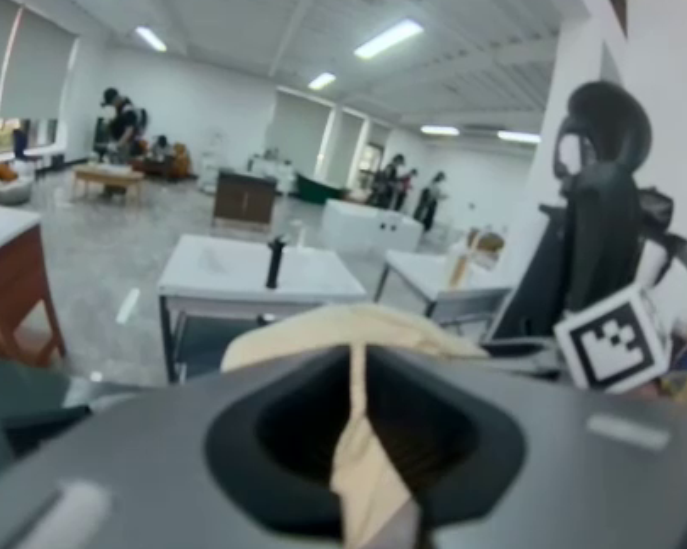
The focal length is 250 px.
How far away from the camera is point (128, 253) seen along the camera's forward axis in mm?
2054

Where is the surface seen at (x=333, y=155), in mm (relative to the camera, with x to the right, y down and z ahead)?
(-216, -2273, 4504)

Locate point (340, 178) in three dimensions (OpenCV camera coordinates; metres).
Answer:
(-0.080, -1.870, 4.747)

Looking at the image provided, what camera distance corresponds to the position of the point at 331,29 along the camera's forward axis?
232.7 cm

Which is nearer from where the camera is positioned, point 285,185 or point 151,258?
point 151,258

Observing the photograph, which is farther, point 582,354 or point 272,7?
point 272,7

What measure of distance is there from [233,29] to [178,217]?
298.8cm

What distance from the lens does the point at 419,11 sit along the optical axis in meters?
1.36

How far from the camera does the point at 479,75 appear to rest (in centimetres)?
241.7

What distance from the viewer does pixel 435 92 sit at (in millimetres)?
3443

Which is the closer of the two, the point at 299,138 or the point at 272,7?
the point at 272,7

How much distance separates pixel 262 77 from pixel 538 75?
15.114 ft

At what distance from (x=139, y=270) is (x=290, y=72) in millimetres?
4240

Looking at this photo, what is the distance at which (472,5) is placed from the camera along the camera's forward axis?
1.25m

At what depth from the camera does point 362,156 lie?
4463mm

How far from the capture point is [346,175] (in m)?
4.74

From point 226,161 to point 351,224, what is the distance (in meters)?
3.06

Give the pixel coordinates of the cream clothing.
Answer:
(362, 471)
